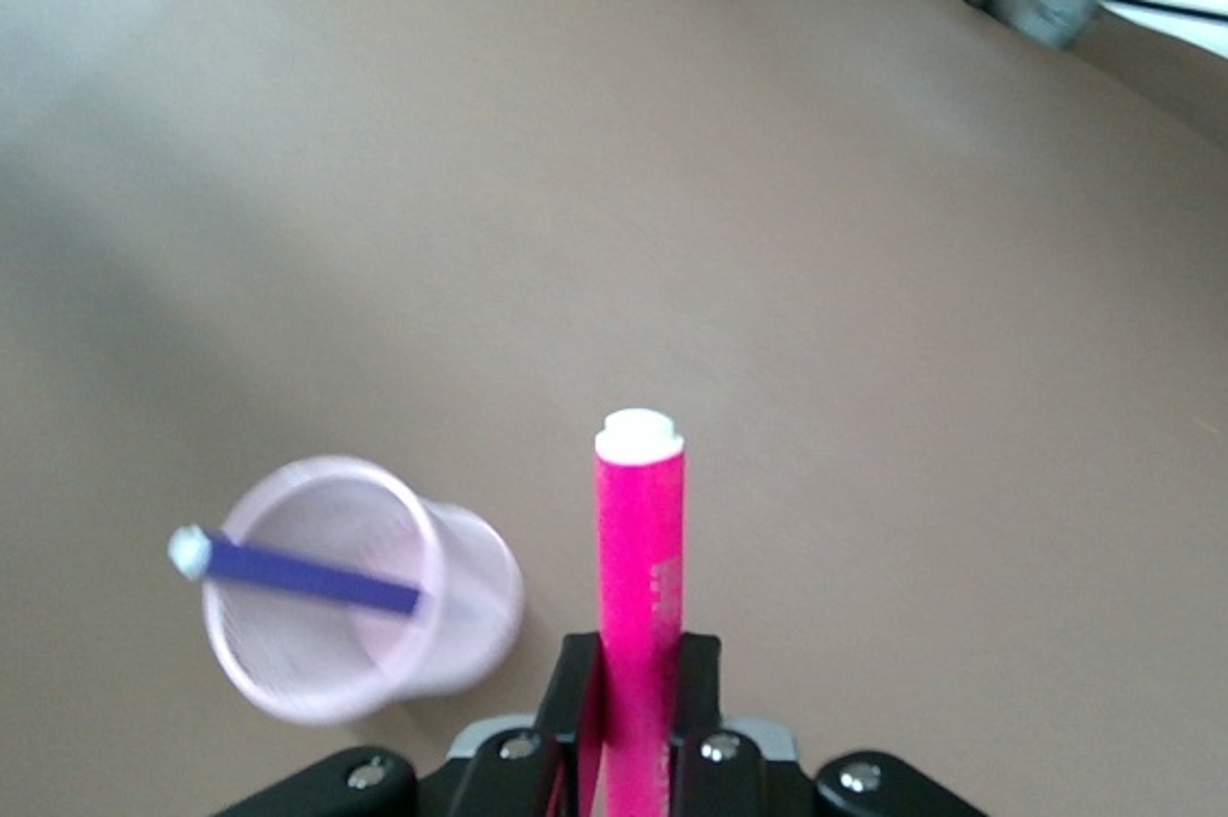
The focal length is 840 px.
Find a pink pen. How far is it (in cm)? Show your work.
Location: (642, 620)
Edges: (603, 656), (677, 656)
Apparent size = 677 - 603 = 74 px
Physical size ~ 1.3 cm
Depth = focal length * physical size / apparent size = 840 * 1.3 / 74 = 14.8 cm
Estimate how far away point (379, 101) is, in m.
0.48
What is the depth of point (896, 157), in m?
0.43
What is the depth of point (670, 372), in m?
0.41
